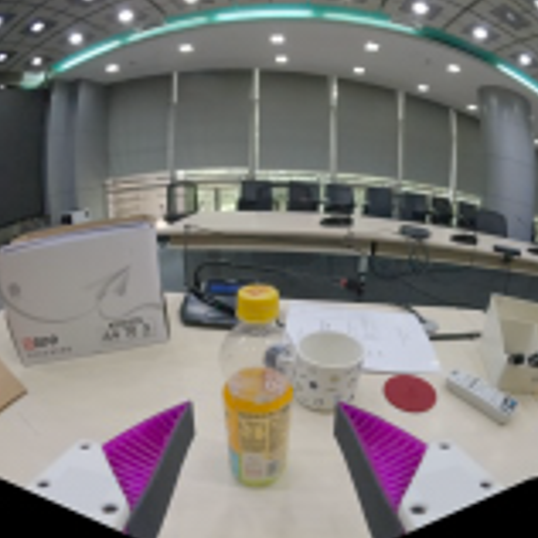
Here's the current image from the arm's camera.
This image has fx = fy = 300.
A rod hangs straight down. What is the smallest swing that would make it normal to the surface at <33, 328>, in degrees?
88
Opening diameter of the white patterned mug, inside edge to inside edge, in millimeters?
85
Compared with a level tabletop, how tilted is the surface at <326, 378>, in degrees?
88
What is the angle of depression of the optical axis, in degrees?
17
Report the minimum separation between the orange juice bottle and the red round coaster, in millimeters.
199
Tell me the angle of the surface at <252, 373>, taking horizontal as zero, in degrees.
84
